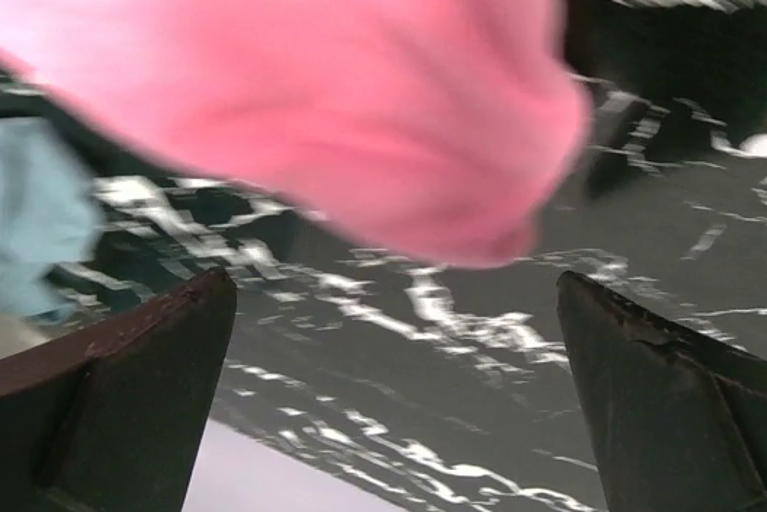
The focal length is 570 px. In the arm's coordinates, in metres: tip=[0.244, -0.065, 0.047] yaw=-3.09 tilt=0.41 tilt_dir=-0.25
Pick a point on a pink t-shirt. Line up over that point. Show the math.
Pink t-shirt: pixel (321, 28)
Going straight down, the gripper lands at: (441, 197)
Gap right in the picture ≈ -0.026 m
Gap up in the picture ≈ 0.056 m
Picture right, in the arm's axes = (cos(yaw), sin(yaw)) = (cos(-3.09), sin(-3.09)) = (-0.999, -0.052)
Picture up, in the arm's axes = (-sin(yaw), cos(yaw)) = (0.052, -0.999)
Move = gap right × picture right + gap up × picture up = -0.026 × (-0.999, -0.052) + 0.056 × (0.052, -0.999) = (0.029, -0.055) m
New position = tip + move = (0.244, -0.065) + (0.029, -0.055) = (0.273, -0.120) m
Distance to move = √(0.029² + (-0.055)²) = 0.062 m
Lined up before moving (within 0.02 m)? 0.062 ≥ 0.02, so no
